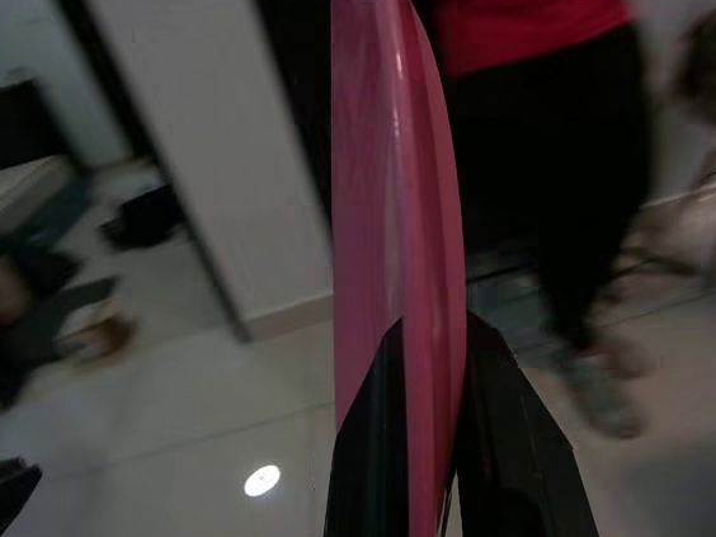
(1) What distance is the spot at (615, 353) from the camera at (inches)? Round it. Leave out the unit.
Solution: 41
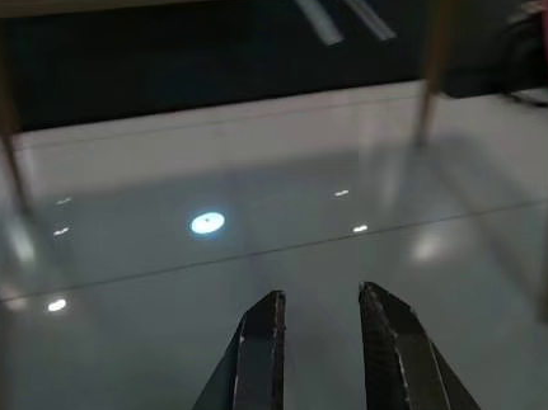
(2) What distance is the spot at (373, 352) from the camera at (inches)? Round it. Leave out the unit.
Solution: 4
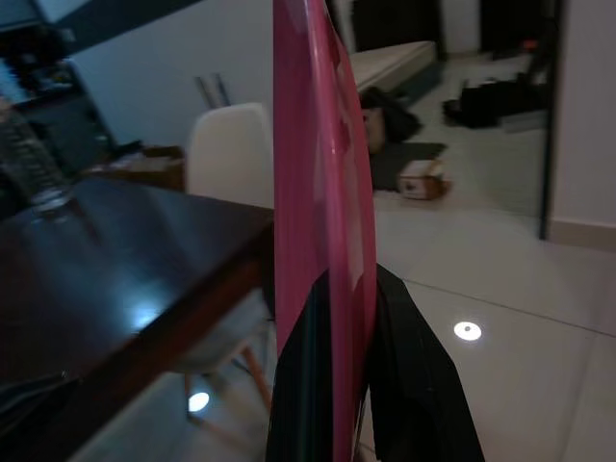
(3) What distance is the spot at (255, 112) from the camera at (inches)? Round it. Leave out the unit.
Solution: 35
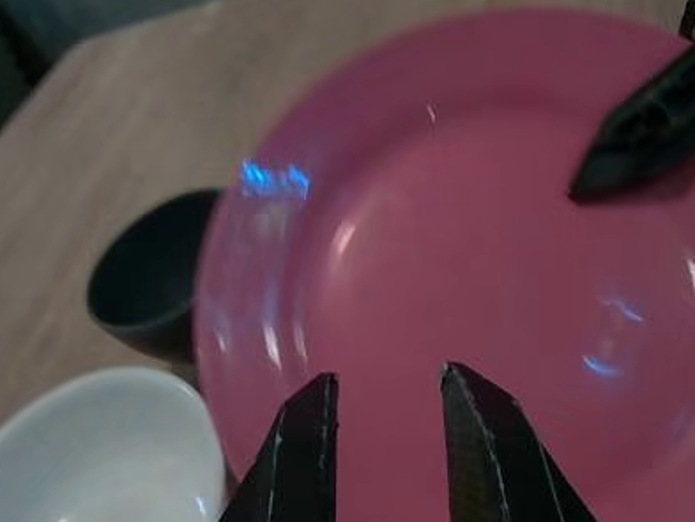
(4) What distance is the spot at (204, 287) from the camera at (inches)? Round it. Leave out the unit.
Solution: 11
